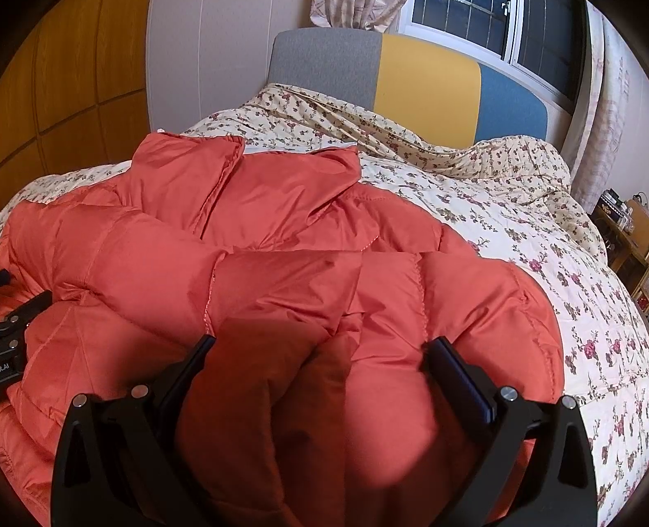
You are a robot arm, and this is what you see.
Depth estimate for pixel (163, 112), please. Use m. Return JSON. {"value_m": 1.086}
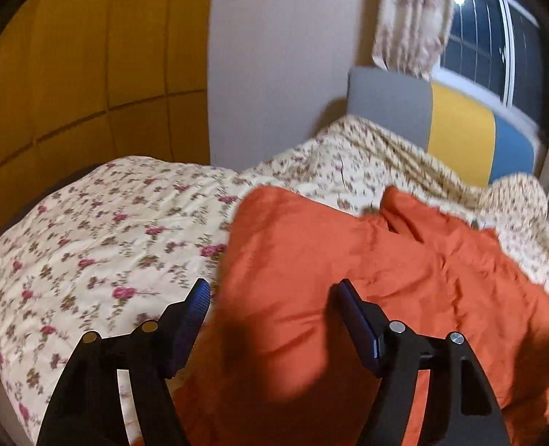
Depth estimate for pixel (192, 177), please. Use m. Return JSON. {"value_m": 0.402}
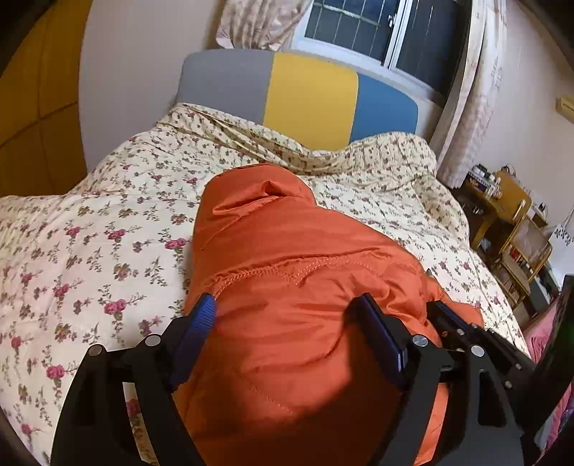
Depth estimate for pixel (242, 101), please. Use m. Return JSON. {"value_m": 0.738}
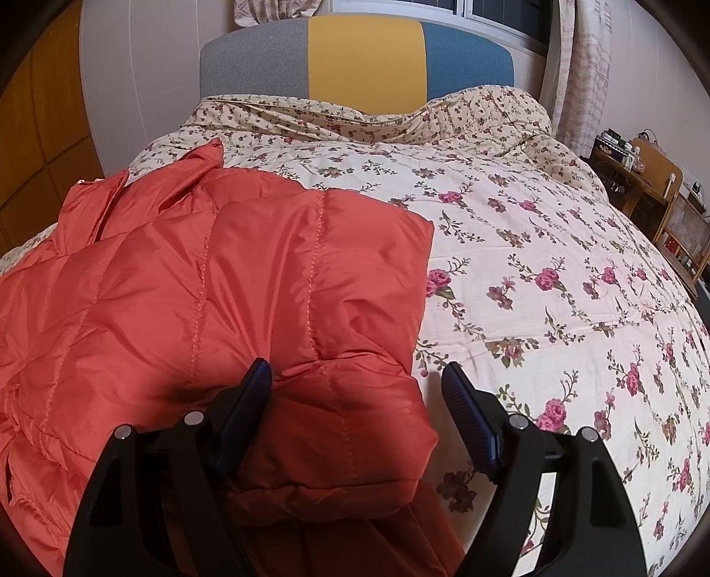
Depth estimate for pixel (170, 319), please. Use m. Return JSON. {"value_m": 0.104}
